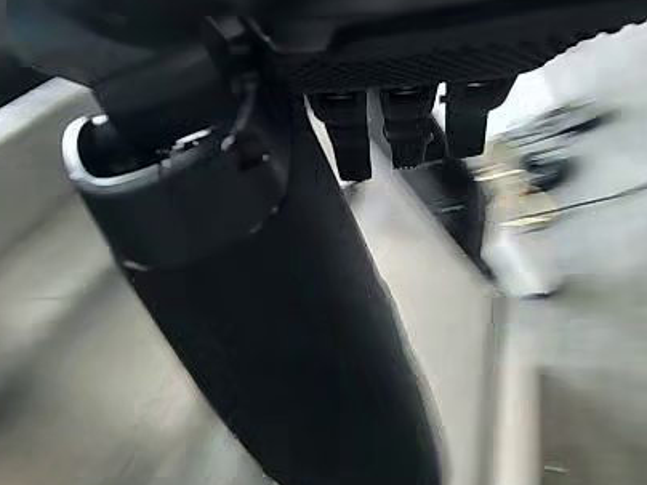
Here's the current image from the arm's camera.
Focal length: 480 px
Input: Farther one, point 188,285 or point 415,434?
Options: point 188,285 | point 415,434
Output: point 415,434
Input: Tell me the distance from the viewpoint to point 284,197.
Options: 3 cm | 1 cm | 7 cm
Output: 7 cm
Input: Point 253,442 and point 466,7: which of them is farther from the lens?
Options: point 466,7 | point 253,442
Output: point 253,442
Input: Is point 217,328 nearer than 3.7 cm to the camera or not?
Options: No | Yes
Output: No
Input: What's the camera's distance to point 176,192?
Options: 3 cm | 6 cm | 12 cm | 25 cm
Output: 6 cm
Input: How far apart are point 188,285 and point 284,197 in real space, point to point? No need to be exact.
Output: 2 cm
